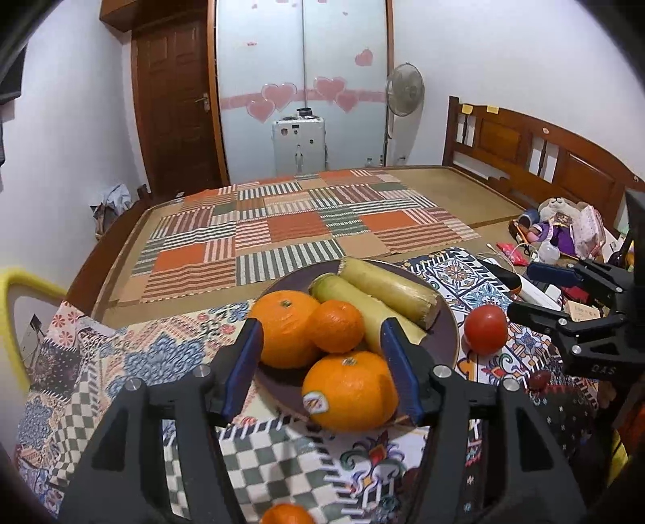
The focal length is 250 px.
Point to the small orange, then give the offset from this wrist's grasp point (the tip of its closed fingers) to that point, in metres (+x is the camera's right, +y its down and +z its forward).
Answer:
(336, 326), offset (0.008, 0.006, 0.020)

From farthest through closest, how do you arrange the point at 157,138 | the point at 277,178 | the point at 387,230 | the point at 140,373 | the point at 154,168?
the point at 154,168 > the point at 157,138 > the point at 277,178 > the point at 387,230 > the point at 140,373

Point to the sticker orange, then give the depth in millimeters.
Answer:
(348,389), 125 millimeters

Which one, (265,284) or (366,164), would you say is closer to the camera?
(265,284)

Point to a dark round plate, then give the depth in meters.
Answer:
[449, 326], 0.203 meters

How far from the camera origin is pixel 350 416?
11.8cm

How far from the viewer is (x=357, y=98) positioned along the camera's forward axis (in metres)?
1.788

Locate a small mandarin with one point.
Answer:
(286, 514)

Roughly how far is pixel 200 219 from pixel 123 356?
766 mm

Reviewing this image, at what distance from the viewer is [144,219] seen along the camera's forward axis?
916 mm

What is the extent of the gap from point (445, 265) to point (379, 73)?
217.3 centimetres

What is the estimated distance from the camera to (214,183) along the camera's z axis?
235.0cm

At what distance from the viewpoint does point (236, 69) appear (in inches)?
54.78

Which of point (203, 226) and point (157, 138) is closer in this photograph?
point (203, 226)

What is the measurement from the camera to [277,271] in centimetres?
61.2

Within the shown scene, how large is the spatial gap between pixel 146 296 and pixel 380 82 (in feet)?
7.486

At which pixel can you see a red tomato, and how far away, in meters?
[485, 328], 0.183 meters

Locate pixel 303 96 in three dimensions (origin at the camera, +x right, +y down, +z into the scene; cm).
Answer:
(-16.0, -131.8, 167.5)

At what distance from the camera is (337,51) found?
149.9 centimetres

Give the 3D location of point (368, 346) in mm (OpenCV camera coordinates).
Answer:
(32, 61, 167)

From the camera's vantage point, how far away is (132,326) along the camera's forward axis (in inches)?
9.46

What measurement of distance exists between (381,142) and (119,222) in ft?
6.957
